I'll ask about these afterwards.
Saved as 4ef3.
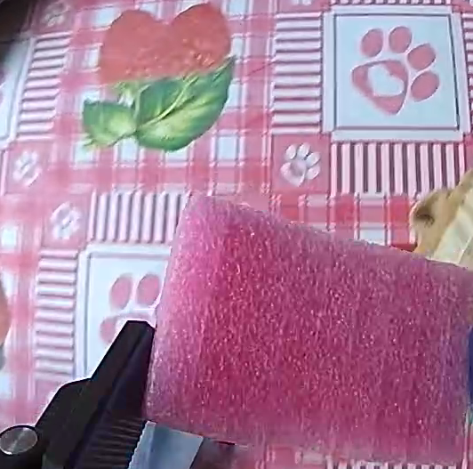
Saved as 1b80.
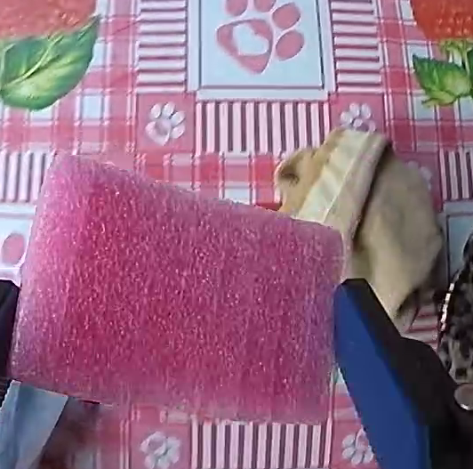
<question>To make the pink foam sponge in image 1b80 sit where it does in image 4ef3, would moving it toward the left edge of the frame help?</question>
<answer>no</answer>
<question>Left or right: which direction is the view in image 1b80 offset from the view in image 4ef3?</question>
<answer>right</answer>
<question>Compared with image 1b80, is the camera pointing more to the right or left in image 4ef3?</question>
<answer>left</answer>
